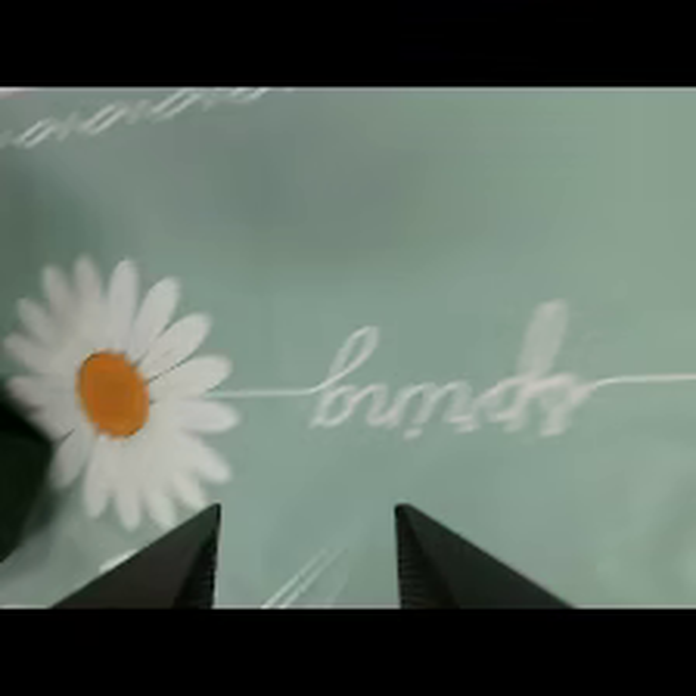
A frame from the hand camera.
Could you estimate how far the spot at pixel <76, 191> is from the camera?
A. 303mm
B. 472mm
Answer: A.
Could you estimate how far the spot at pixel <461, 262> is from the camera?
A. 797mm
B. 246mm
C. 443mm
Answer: B.
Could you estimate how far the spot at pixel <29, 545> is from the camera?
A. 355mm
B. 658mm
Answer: A.
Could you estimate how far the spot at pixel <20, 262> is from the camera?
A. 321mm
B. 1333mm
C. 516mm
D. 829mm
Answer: A.
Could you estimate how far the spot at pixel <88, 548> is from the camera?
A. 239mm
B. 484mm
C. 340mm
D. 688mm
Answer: C.
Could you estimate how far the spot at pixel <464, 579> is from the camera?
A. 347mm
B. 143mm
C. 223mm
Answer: B.
